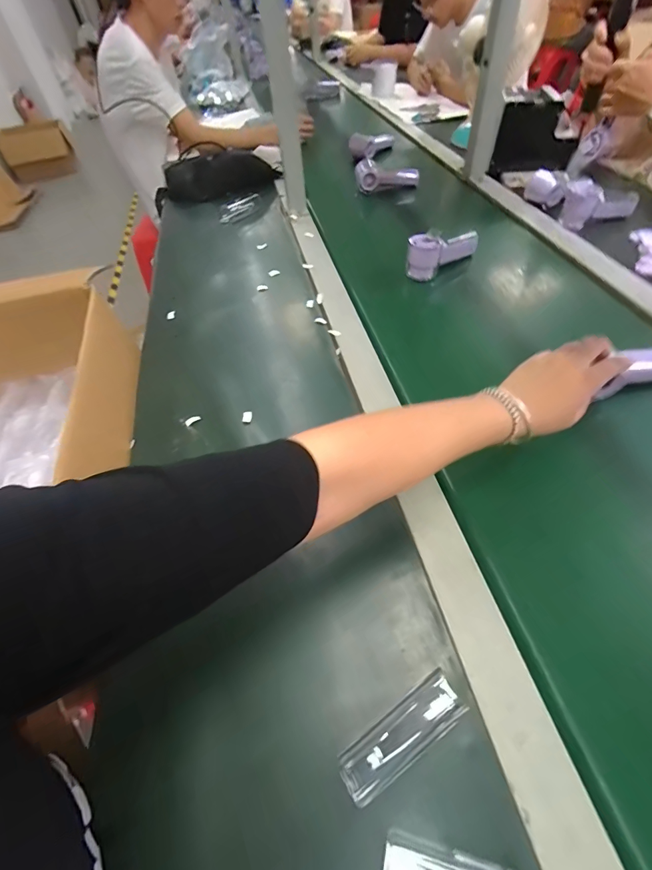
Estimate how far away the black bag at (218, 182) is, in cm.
103.5
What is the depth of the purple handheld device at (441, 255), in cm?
68.6
